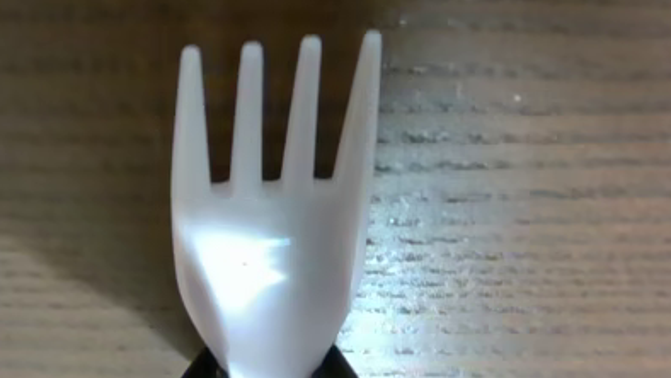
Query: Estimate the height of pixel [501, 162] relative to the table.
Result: 0 mm.
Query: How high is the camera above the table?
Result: 59 mm.
